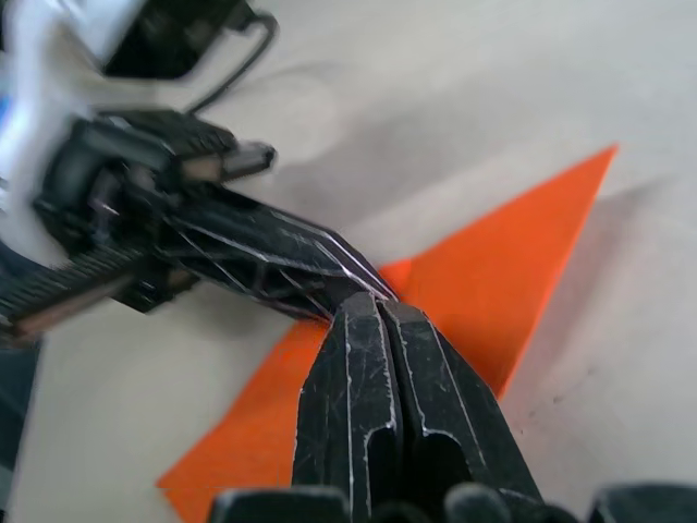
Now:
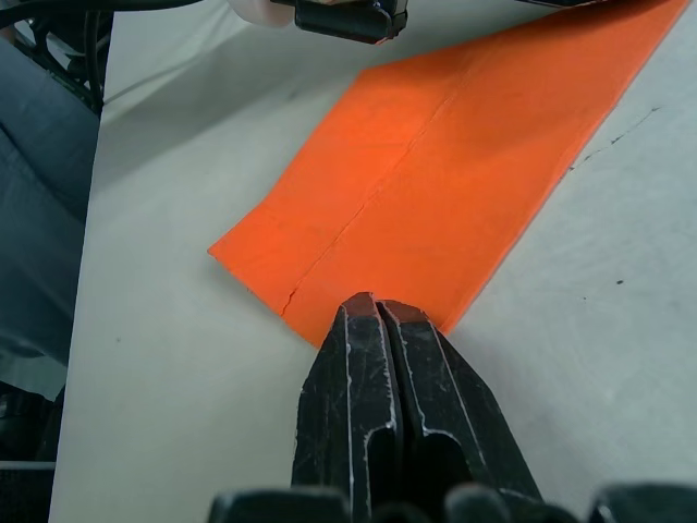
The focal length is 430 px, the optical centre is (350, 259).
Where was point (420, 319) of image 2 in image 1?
on the gripper
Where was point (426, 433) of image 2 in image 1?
on the gripper
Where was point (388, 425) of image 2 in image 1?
on the gripper
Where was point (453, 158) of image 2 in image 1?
hidden
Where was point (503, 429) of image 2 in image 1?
on the gripper
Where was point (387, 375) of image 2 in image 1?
on the gripper
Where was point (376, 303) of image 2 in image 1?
on the gripper
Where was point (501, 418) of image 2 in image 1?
on the gripper
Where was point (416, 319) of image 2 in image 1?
on the gripper
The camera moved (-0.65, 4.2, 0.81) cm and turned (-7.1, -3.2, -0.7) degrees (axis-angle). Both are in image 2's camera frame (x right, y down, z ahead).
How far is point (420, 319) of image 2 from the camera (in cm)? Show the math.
Match in image 1: it moves with the camera, so can't triangulate
Estimated depth ≈ 8.5 cm
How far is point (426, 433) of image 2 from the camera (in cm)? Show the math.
Match in image 1: it moves with the camera, so can't triangulate
Estimated depth ≈ 5.7 cm
